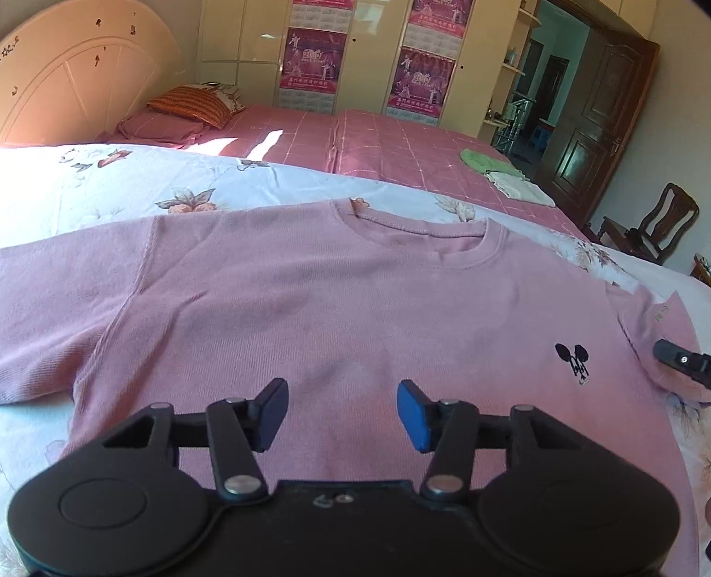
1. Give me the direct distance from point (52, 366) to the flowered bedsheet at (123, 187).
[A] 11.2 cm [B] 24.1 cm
[B] 24.1 cm
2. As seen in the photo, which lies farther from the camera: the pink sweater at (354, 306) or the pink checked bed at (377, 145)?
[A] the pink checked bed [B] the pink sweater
[A] the pink checked bed
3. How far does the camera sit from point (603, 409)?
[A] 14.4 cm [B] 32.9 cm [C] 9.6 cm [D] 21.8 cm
[D] 21.8 cm
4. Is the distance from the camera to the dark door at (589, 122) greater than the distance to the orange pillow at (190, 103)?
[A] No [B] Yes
[B] Yes
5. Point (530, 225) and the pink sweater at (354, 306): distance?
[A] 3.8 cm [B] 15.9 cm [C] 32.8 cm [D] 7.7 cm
[C] 32.8 cm
